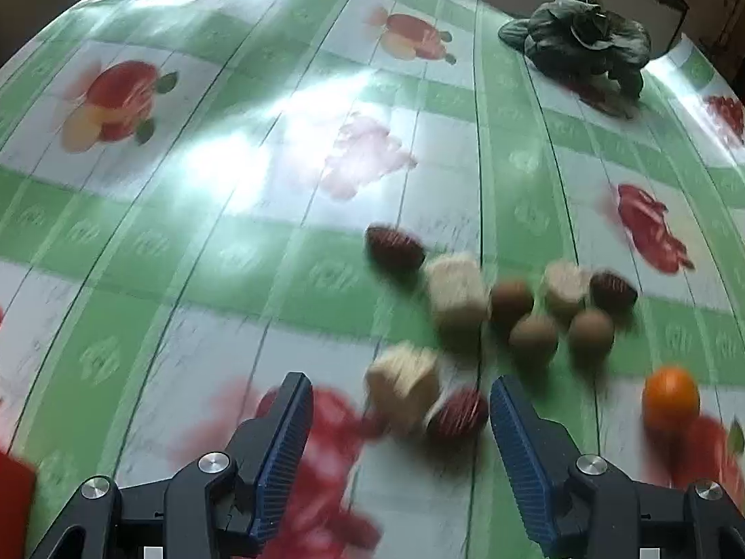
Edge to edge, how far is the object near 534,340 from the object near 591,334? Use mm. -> 14
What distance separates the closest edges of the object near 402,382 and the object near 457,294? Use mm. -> 27
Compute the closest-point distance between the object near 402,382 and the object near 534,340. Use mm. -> 43
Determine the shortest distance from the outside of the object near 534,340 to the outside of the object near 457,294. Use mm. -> 12
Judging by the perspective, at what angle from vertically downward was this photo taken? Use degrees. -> 36
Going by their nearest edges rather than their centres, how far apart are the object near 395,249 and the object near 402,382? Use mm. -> 56
